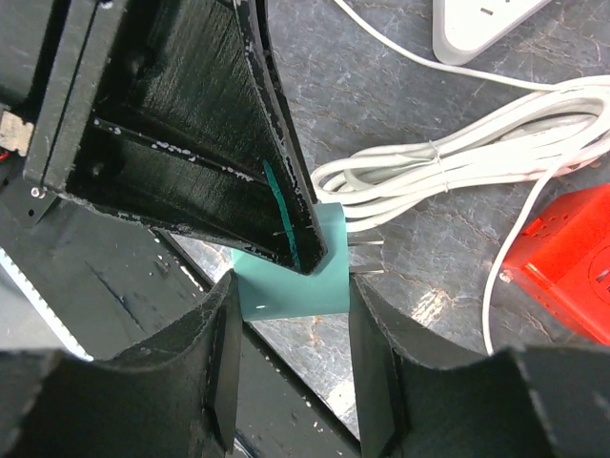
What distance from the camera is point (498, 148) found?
210mm

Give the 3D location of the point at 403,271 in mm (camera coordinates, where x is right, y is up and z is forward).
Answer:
(69, -28, 256)

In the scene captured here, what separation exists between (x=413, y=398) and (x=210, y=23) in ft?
0.308

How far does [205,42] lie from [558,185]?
0.234 metres

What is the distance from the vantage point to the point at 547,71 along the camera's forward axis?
237 millimetres

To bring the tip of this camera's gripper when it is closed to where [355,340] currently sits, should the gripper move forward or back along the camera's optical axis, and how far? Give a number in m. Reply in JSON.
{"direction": "back", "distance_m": 0.021}

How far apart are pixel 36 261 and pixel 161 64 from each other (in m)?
0.314

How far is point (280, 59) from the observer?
0.280 metres

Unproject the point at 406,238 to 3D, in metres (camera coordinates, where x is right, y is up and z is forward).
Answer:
(0.071, -0.005, 0.256)

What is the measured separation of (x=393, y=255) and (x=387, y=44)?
147mm

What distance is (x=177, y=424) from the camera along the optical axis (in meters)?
0.065

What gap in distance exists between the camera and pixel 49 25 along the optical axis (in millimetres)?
83

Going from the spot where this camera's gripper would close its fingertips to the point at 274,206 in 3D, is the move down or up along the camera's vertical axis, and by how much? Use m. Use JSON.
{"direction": "up", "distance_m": 0.028}

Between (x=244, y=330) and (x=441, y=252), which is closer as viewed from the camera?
(x=441, y=252)

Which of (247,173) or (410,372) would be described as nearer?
(410,372)

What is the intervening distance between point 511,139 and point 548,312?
11.3 cm

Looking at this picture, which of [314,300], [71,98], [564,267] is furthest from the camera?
[564,267]

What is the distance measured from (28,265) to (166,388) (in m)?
0.349

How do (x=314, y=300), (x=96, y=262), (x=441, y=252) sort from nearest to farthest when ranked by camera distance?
(x=314, y=300) < (x=441, y=252) < (x=96, y=262)

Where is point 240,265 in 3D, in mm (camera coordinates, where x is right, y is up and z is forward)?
(-23, -13, 139)

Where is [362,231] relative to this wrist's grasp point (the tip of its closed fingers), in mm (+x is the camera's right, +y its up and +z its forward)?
(43, 20, 111)

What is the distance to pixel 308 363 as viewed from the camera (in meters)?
0.271

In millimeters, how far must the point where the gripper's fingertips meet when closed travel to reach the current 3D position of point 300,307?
11

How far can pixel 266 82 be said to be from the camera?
0.096 m

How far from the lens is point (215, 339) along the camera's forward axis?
3.69 inches

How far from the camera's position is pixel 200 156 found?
0.345 feet

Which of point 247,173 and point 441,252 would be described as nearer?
point 247,173
